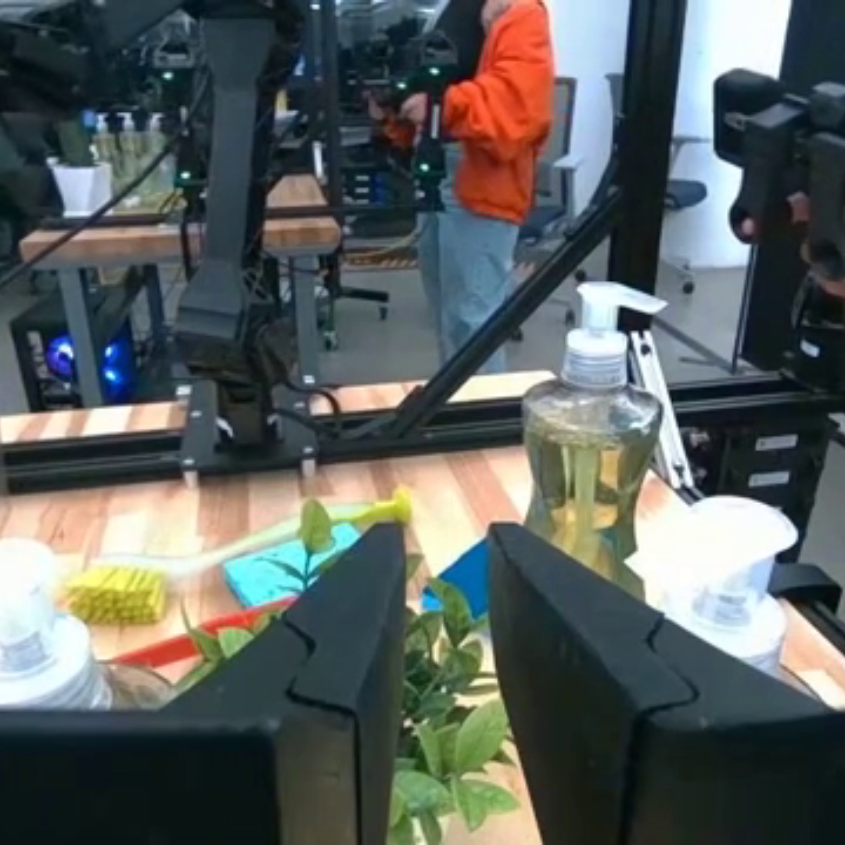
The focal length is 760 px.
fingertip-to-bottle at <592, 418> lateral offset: 8.4 cm right
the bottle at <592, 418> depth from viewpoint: 34.1 cm
